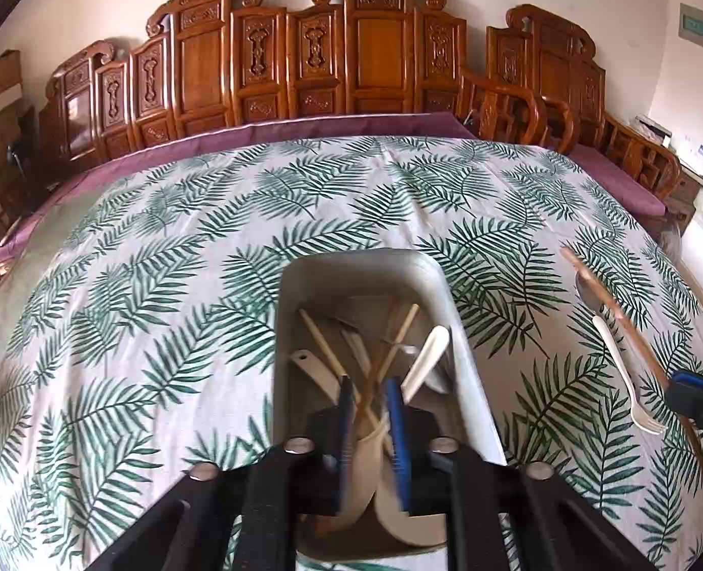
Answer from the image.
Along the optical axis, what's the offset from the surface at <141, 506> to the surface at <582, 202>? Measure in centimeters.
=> 29.6 centimeters
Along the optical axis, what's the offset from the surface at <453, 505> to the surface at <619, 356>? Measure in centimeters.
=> 16.5 centimeters
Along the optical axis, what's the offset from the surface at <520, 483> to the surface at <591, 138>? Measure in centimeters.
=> 104.4 centimeters
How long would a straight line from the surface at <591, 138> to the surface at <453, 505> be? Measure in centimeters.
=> 177.5 centimeters
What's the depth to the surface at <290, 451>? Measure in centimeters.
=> 7.7 centimeters
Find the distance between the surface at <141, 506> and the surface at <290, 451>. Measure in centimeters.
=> 19.5 centimeters
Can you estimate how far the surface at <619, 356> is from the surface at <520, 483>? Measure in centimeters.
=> 27.6 centimeters
